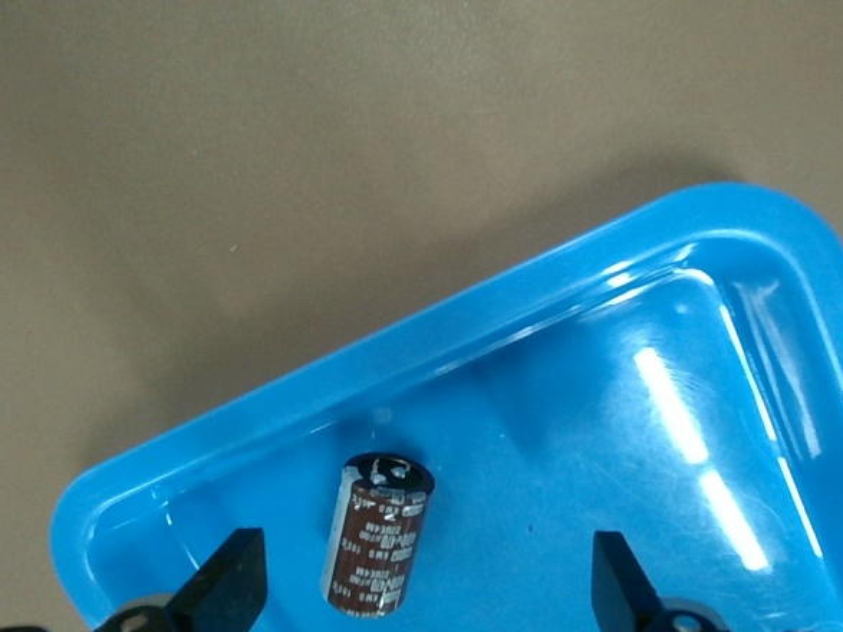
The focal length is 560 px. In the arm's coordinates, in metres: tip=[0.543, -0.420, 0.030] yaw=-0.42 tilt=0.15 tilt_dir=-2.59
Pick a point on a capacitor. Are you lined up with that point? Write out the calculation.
Capacitor: pixel (384, 494)
Spot straight below the gripper: (443, 505)
Offset right in the picture ≈ -0.014 m
Offset up in the picture ≈ 0.018 m
Picture right, in the arm's axes = (cos(yaw), sin(yaw)) = (cos(-0.42), sin(-0.42)) = (0.913, -0.408)
Picture up, in the arm's axes = (-sin(yaw), cos(yaw)) = (0.408, 0.913)
Move = offset right · picture right + offset up · picture up = -0.014 · (0.913, -0.408) + 0.018 · (0.408, 0.913) = (-0.005, 0.022) m
Target = tip + move = (0.543, -0.420) + (-0.005, 0.022) = (0.538, -0.398) m
Distance to move = √((-0.005)² + 0.022²) = 0.023 m
Lined up (within 0.02 m)? 0.023 ≥ 0.02, so no
